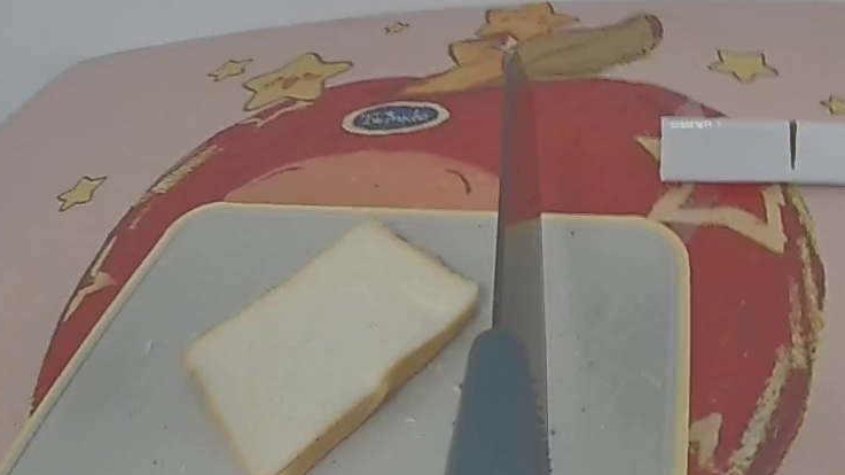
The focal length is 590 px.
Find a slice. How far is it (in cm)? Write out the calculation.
Pixel: (319, 349)
Opposite edges: (222, 430), (425, 253)
Size in the image = sqrt((425 - 222)^2 + (430 - 253)^2) = 269 px
Physical size ≈ 10.0 cm
Depth = focal length * physical size / size in the image = 590 * 10.0 / 269 = 21.9 cm
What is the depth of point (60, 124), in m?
0.44
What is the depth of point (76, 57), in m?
0.56
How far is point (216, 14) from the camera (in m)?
0.50
